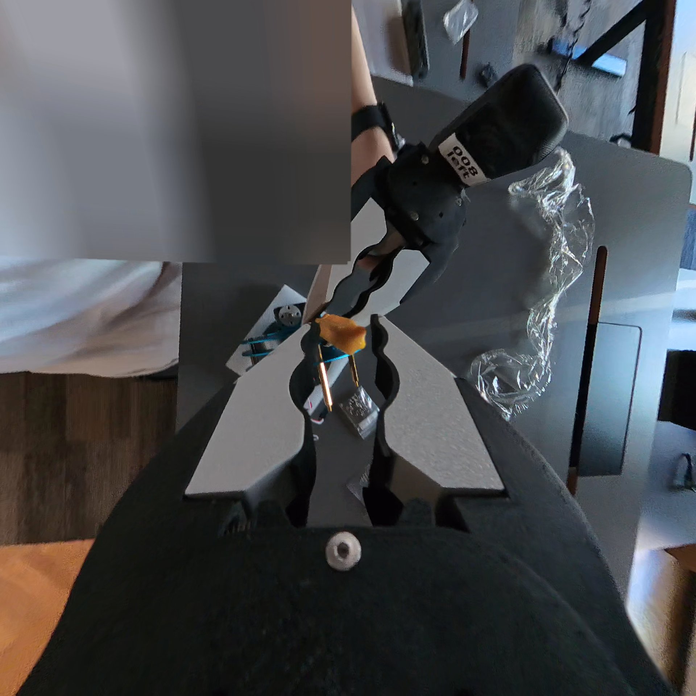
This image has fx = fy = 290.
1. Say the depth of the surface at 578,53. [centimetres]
177.9 centimetres
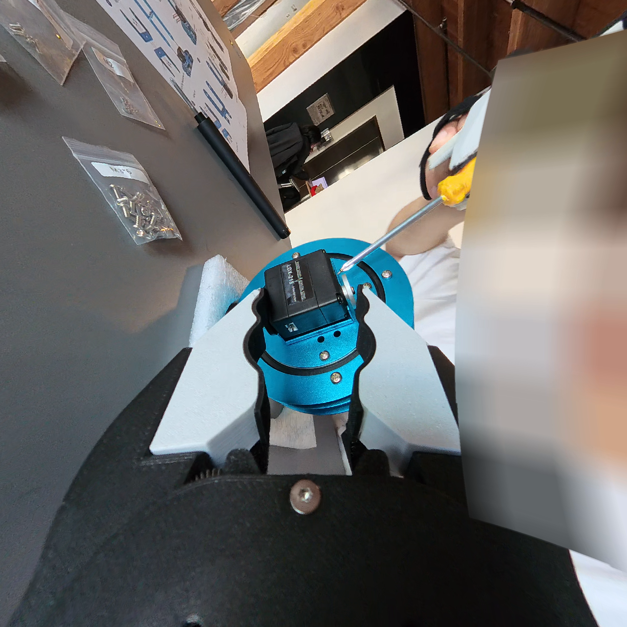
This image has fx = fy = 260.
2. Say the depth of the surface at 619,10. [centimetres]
187.2 centimetres
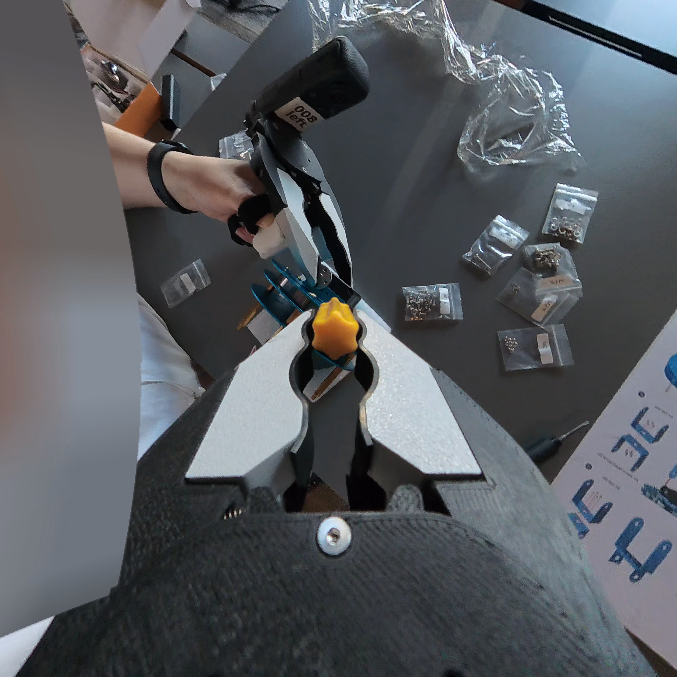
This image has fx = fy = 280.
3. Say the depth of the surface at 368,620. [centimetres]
4.1 centimetres
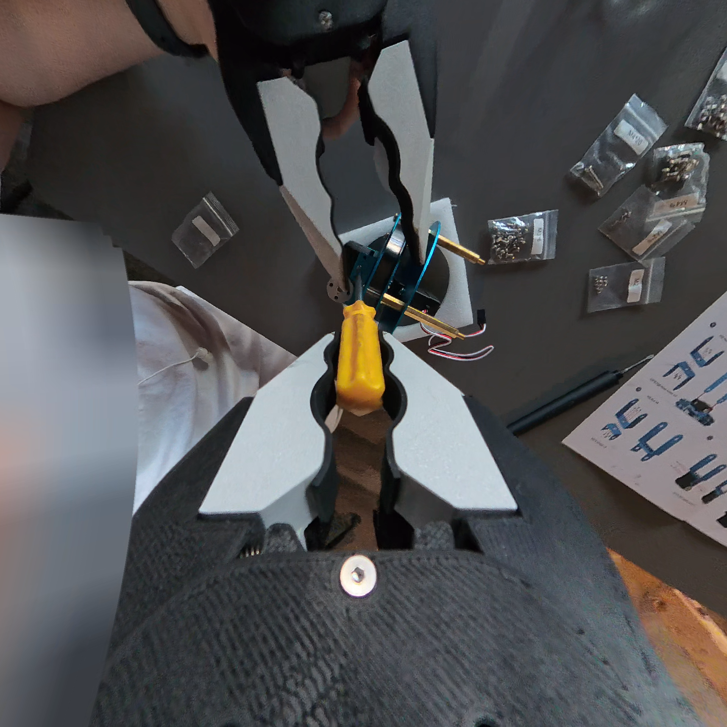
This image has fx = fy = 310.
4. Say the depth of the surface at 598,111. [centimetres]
24.4 centimetres
